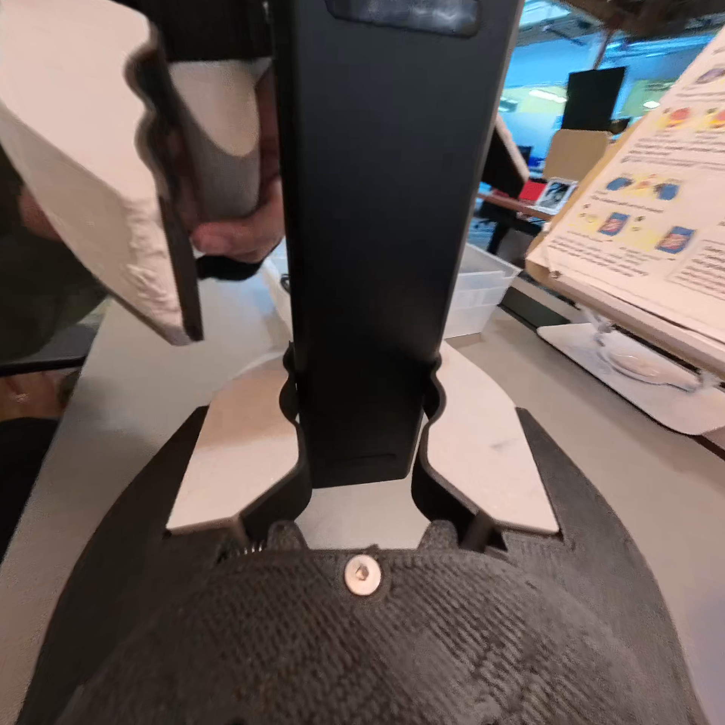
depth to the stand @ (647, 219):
340 millimetres
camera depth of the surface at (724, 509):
264 millimetres
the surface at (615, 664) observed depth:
42 millimetres
